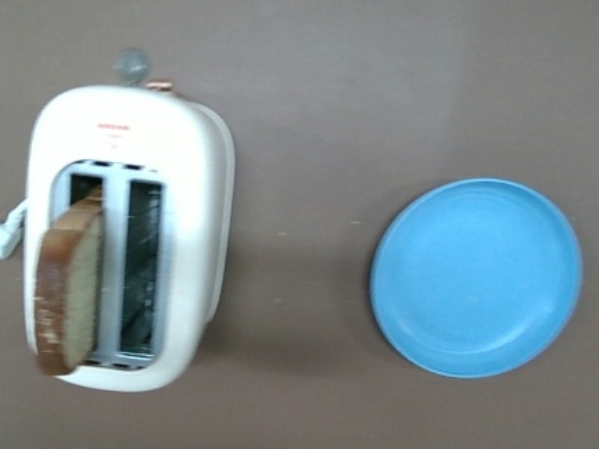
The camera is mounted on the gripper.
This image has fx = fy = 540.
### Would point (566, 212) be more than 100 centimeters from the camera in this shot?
no

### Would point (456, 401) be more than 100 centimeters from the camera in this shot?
no

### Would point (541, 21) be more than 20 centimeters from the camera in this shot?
yes

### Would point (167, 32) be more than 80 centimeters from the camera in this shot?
no

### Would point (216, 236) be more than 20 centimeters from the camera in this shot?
yes

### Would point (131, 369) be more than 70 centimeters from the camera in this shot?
no

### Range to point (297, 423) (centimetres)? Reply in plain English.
Roughly 56.8 centimeters from the viewpoint.

